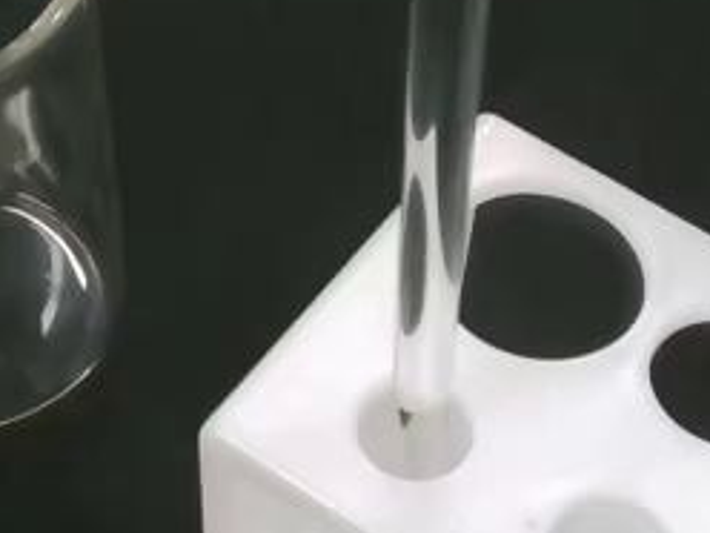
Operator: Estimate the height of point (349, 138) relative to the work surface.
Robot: approximately 0.0 inches
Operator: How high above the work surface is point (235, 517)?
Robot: approximately 2.7 inches
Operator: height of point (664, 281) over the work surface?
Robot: approximately 3.4 inches
